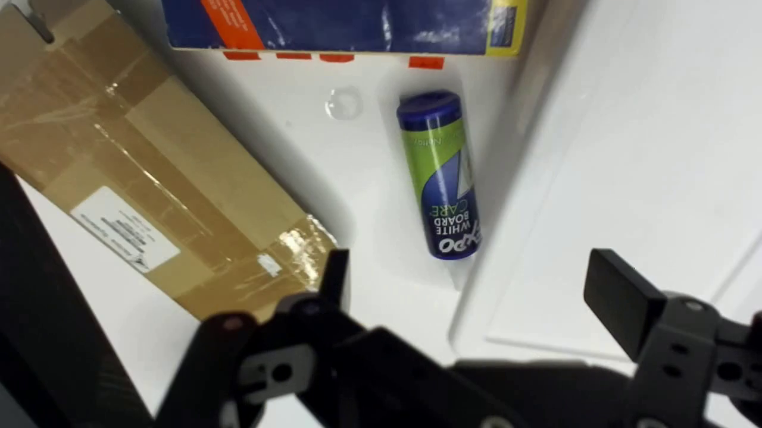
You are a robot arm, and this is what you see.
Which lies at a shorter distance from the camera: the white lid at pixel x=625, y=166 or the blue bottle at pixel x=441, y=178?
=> It's the white lid.
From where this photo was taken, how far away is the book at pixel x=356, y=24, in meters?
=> Close to 0.296 meters.
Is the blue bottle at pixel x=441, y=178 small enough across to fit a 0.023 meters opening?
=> no
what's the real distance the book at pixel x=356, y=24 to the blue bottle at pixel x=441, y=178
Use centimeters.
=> My estimate is 13.6 centimeters.
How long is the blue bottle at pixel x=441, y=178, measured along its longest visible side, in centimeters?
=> About 15.3 centimeters.
